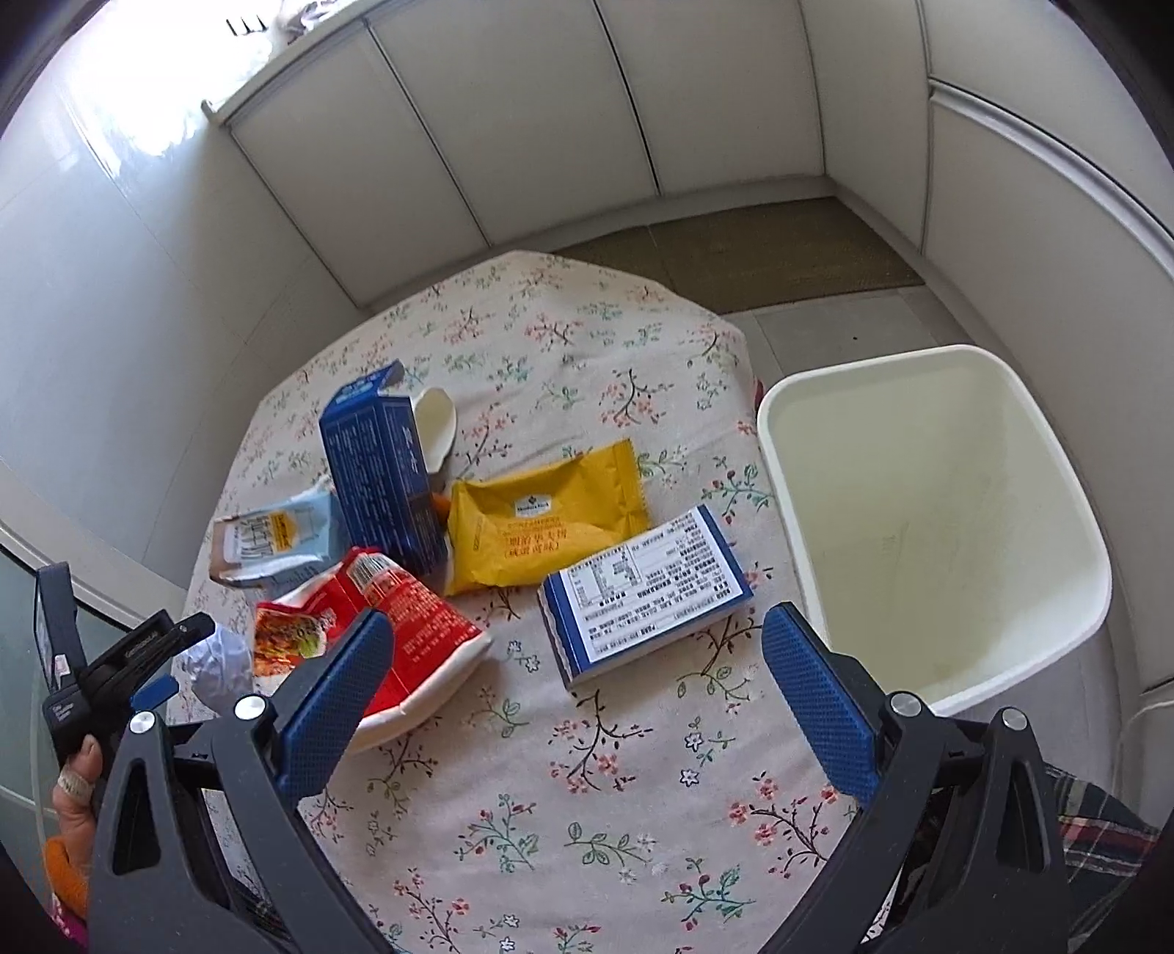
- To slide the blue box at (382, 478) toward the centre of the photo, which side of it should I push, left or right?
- left
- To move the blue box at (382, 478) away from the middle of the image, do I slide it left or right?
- left
